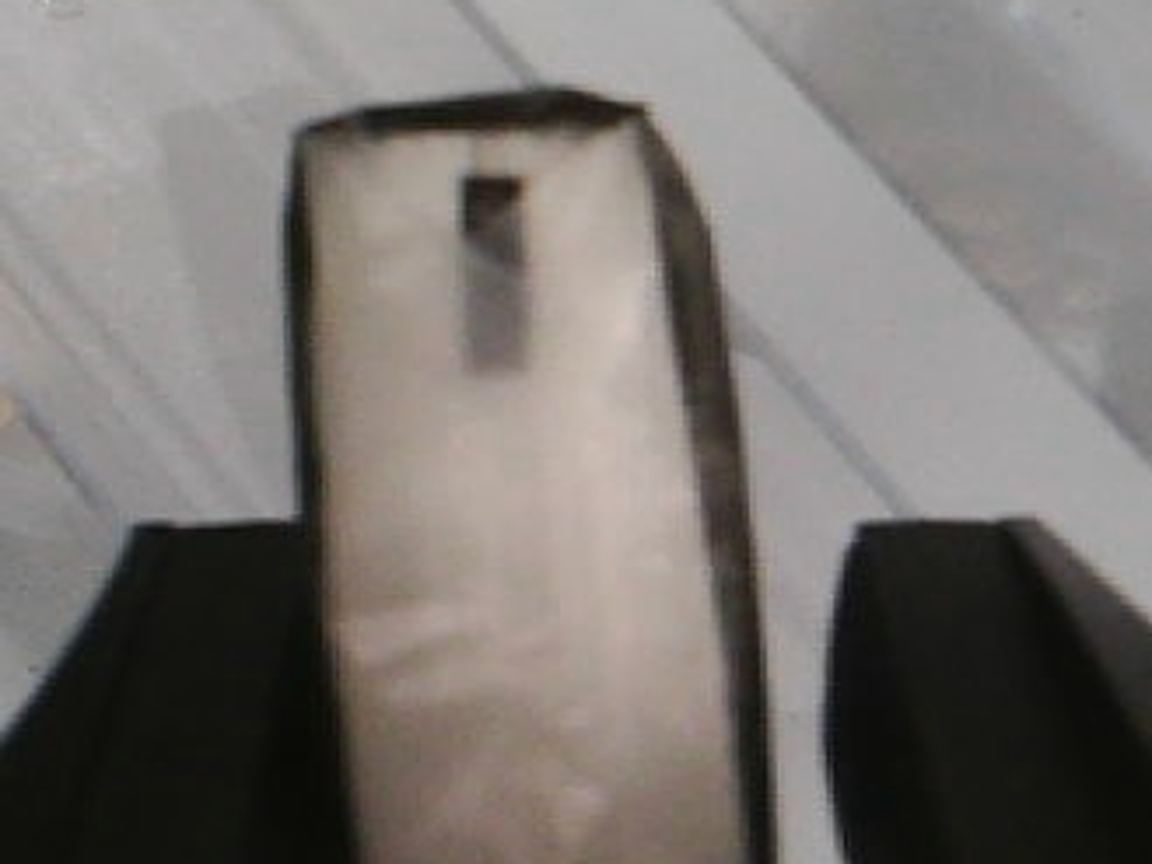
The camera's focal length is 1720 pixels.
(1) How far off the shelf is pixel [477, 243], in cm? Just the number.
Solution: 15.1
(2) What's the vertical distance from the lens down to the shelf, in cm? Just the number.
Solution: 24.9
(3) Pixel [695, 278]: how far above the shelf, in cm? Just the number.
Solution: 14.9
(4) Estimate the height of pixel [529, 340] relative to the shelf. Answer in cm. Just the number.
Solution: 15.1
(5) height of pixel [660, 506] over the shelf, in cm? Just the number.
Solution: 15.1
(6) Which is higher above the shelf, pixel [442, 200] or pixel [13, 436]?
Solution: pixel [442, 200]
